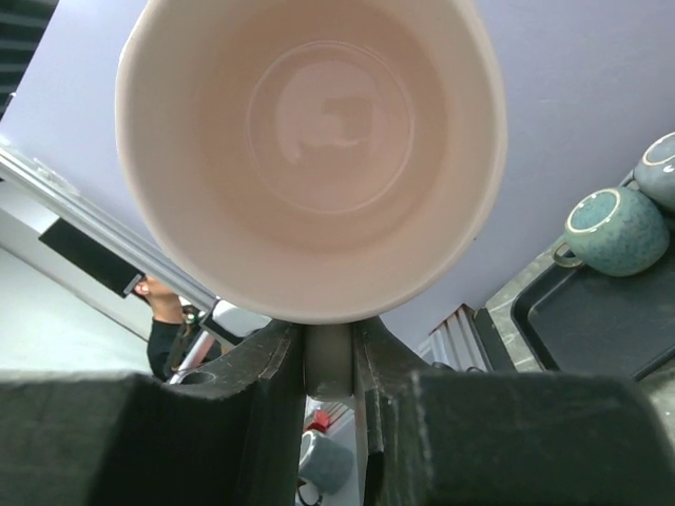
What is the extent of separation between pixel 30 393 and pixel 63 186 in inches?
34.29

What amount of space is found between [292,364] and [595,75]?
2.407 ft

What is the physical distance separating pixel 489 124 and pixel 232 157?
0.082 metres

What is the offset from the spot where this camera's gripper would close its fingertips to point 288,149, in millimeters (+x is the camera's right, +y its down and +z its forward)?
(-15, -55, 0)

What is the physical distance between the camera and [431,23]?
0.106 m

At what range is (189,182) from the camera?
119mm

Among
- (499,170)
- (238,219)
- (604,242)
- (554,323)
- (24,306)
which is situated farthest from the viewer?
(24,306)

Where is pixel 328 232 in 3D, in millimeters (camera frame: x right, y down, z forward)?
(-6, -6, 143)

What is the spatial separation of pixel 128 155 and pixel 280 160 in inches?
2.30

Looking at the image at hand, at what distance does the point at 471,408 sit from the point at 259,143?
5.14 inches

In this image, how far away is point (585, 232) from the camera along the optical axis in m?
0.519

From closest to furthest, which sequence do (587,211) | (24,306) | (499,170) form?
(499,170) → (587,211) → (24,306)

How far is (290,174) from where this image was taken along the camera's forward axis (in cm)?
15.0

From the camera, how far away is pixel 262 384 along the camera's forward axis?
2.74 inches

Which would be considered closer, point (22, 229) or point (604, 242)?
point (604, 242)

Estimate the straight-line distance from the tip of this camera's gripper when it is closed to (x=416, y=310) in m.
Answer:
0.691

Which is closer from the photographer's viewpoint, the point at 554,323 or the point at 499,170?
the point at 499,170

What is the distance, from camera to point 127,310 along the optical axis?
2.897m

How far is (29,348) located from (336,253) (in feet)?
10.133

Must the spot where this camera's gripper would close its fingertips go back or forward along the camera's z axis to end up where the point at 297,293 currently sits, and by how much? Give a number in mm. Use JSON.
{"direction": "back", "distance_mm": 32}

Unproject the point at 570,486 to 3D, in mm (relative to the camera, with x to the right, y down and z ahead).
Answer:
(16, 17, 29)

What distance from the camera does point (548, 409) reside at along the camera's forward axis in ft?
0.107

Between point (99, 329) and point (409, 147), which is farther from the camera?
point (99, 329)

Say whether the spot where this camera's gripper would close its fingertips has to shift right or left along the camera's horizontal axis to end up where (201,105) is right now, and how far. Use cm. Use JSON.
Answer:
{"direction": "left", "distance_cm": 3.7}

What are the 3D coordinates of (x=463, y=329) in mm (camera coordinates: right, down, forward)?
(217, 144, 761)

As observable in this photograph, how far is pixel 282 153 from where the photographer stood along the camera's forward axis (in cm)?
14.9

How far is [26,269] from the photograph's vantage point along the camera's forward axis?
2771mm
